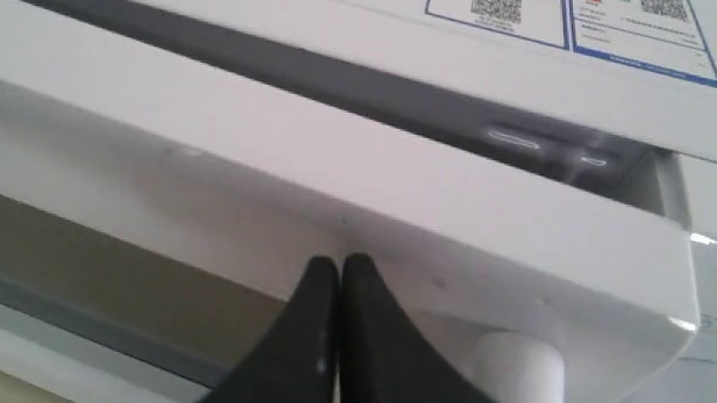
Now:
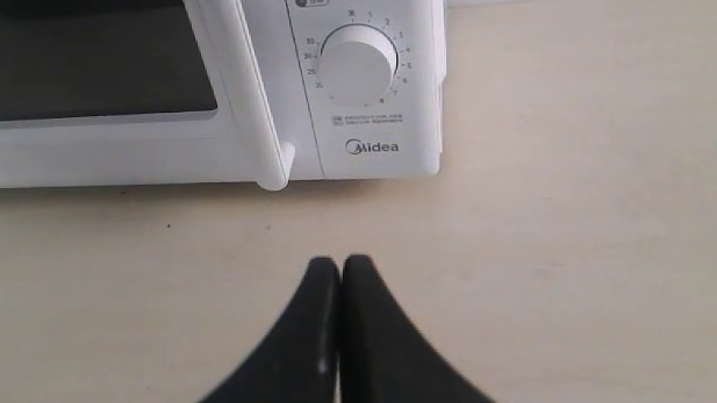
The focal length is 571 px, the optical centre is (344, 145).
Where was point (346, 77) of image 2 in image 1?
out of view
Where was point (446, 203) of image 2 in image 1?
out of view
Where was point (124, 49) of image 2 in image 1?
[228, 336]
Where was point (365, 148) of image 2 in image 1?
out of view
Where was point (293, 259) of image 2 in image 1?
out of view
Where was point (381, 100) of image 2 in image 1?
out of view
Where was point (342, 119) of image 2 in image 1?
out of view
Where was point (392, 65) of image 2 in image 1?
out of view
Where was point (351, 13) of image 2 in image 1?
out of view
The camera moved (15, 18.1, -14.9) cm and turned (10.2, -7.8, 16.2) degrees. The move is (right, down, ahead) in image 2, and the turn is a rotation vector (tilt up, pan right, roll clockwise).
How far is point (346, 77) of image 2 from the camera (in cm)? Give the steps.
Same point in image 1: out of view, so can't triangulate
Estimated depth ~ 33.0 cm
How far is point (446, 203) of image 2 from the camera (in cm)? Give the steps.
Same point in image 1: out of view, so can't triangulate
Estimated depth ~ 37.9 cm
